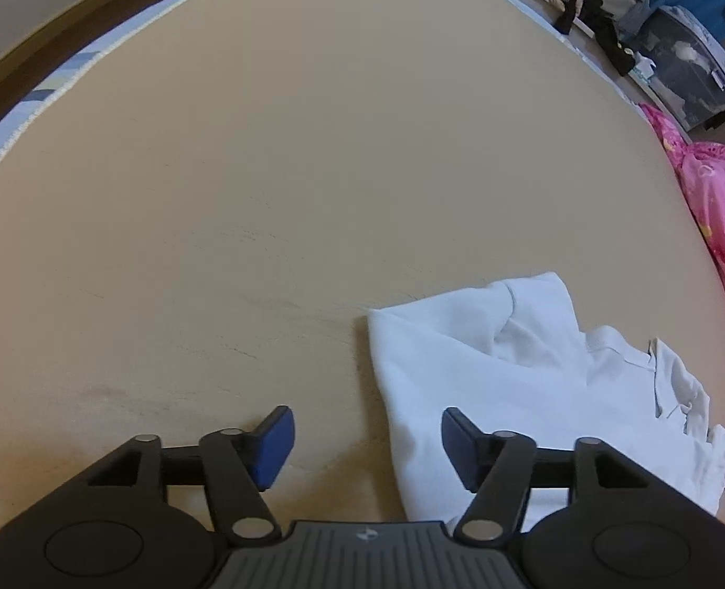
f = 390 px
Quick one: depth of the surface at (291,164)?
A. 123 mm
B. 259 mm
B. 259 mm
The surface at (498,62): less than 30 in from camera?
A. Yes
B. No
A. Yes
